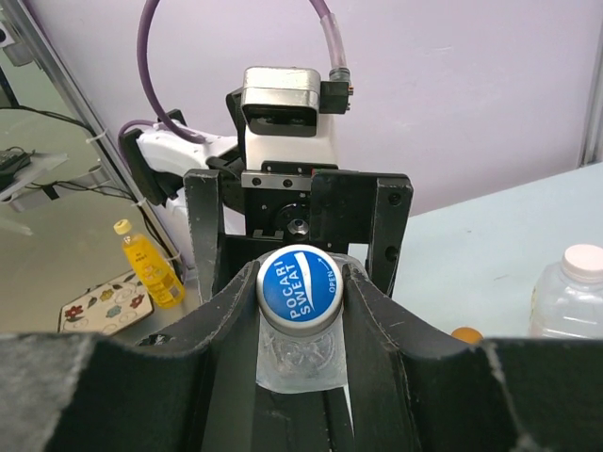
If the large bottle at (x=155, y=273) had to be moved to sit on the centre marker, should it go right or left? Right.
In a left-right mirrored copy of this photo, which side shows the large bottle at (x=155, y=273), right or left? Right.
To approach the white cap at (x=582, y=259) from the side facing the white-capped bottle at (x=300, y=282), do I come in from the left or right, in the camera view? Left.
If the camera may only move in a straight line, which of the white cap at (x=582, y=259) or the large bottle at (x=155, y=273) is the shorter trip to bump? The white cap.
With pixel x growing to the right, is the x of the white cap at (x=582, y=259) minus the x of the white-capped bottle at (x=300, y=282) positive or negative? Positive.
